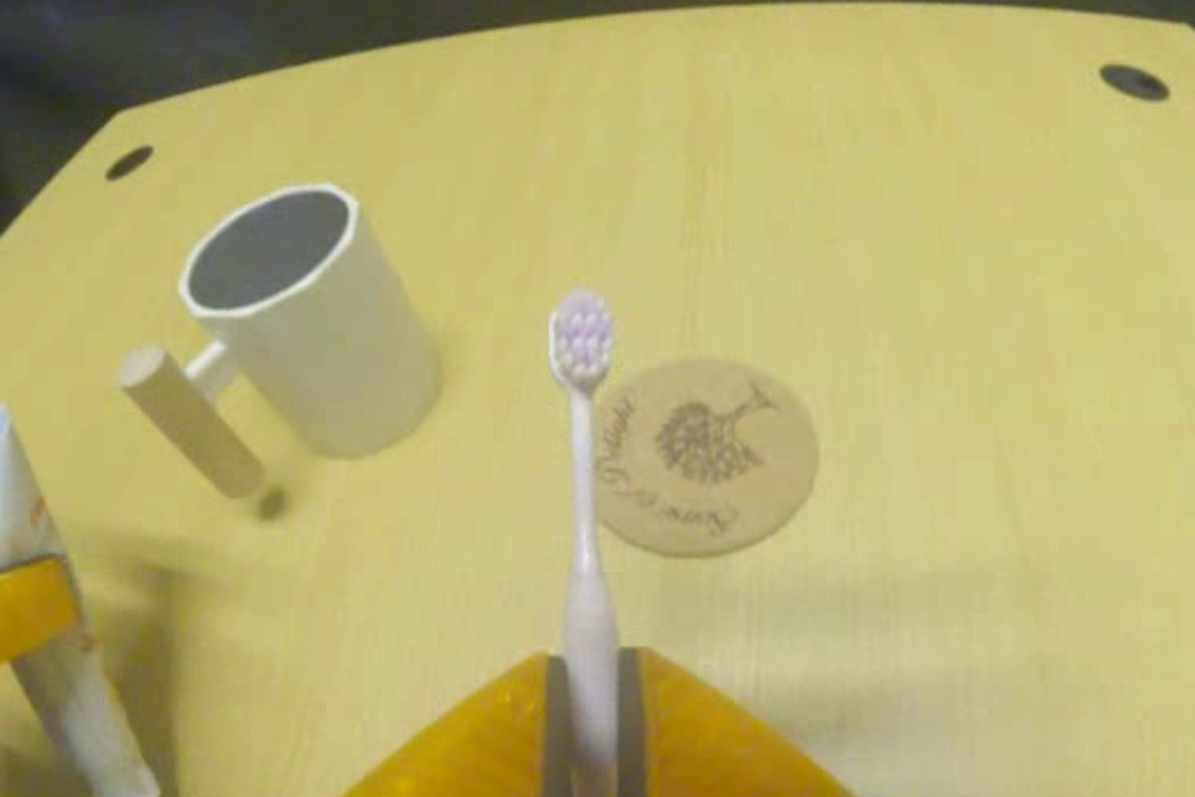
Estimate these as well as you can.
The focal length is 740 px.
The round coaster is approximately 3.5 inches in width.
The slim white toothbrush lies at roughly 6.6 inches from the camera.
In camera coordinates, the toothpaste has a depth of 7.1 inches.
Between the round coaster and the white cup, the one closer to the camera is the white cup.
